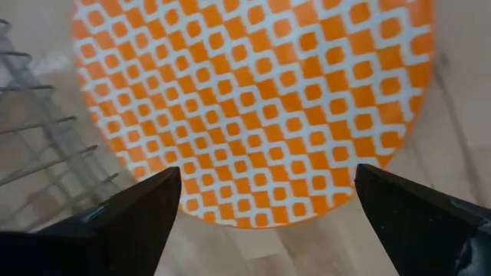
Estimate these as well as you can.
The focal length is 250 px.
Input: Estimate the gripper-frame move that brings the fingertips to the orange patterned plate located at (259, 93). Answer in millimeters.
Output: Using the gripper's own axes, the move from the fingertips to the orange patterned plate located at (259, 93) is 2 millimetres left, 27 millimetres up and 64 millimetres forward.
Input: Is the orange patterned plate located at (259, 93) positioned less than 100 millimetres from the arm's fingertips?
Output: yes
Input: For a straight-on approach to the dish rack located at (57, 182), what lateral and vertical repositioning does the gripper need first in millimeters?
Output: Relative to where the gripper currently aims, the dish rack located at (57, 182) lies 209 millimetres left and 78 millimetres down.
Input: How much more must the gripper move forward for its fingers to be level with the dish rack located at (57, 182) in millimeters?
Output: Along where the gripper points, the separation between its tips and the dish rack located at (57, 182) is 129 millimetres.
